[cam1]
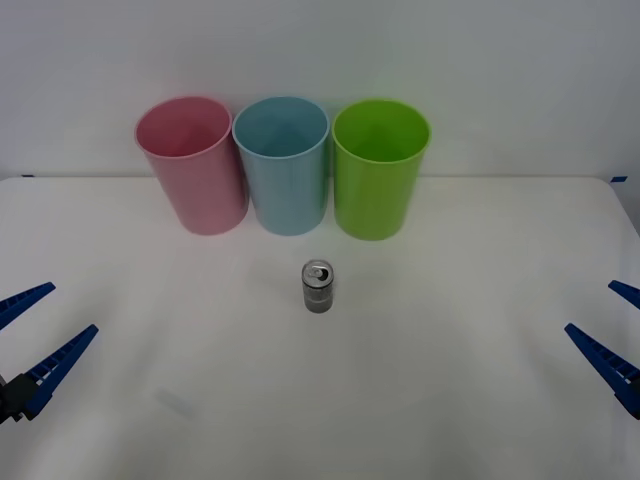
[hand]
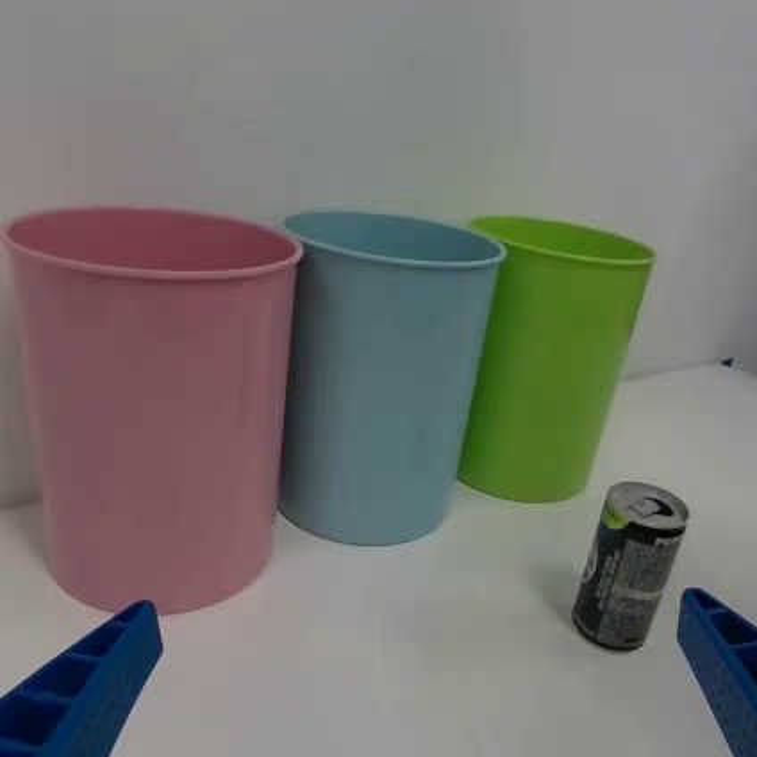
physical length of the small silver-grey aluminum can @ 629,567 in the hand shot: 112mm
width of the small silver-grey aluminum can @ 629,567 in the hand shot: 48mm
